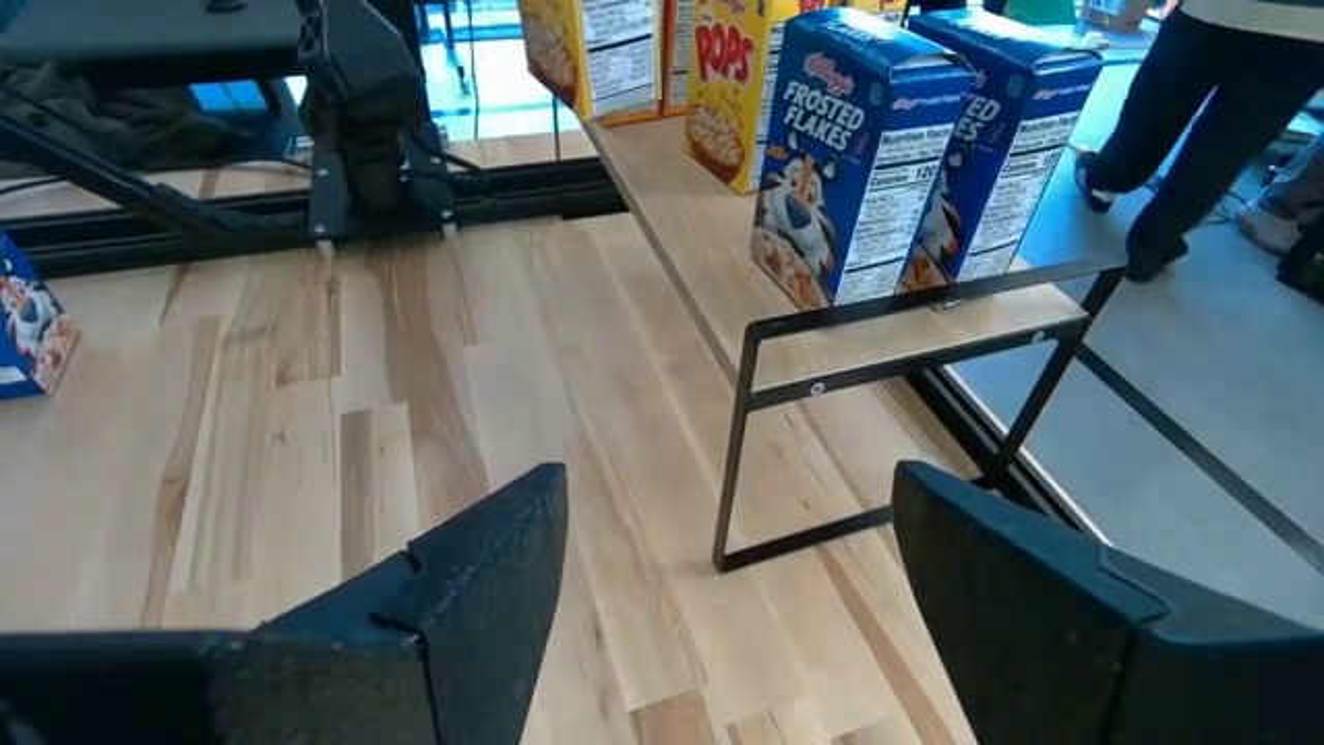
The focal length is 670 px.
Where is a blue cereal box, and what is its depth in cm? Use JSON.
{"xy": [871, 85], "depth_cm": 25.4}
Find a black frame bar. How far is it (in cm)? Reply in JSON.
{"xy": [1064, 332], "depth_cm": 34.9}
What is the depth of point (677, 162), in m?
0.447
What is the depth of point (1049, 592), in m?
0.067
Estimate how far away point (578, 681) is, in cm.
34.3
